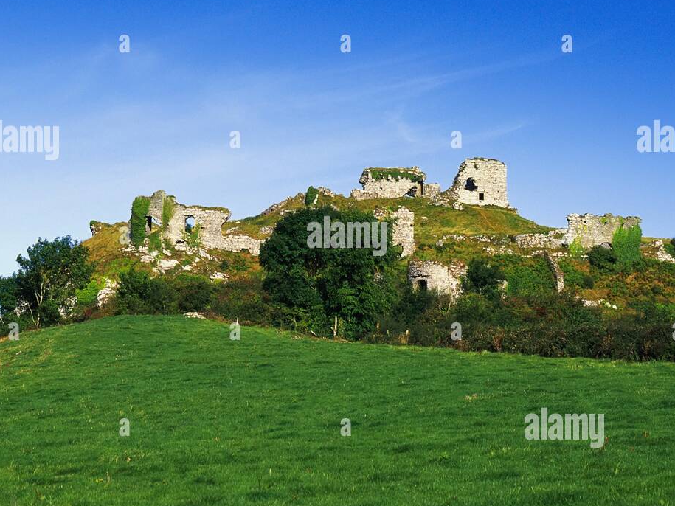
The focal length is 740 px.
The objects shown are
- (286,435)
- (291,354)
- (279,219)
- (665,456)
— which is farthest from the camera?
(279,219)

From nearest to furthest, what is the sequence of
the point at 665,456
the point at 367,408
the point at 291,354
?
1. the point at 665,456
2. the point at 367,408
3. the point at 291,354

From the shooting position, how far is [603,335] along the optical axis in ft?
121

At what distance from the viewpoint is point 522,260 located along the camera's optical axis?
71.3 meters

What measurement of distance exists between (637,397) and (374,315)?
30.3 meters

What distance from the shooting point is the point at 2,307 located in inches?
2301

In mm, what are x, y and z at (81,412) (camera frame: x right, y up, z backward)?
(-8825, -5510, -25550)

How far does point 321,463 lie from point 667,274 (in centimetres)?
6289

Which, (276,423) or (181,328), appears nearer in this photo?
(276,423)

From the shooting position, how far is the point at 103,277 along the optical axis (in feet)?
230

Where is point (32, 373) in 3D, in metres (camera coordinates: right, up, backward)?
(-14.24, -5.64, -34.71)

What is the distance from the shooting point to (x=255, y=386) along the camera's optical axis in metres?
29.7

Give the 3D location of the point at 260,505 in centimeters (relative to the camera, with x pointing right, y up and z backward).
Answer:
(-135, -440, -1281)

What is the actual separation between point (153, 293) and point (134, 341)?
560 inches

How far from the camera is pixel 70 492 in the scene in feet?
47.5

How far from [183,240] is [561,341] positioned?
5105 centimetres

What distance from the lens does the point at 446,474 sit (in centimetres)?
1443

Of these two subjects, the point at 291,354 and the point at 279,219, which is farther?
the point at 279,219

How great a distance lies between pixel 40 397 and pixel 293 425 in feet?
41.5

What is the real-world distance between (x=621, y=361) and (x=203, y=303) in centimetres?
3294

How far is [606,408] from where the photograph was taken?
70.3ft

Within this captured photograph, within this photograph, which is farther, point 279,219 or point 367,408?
point 279,219

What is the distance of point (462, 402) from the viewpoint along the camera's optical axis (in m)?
23.9
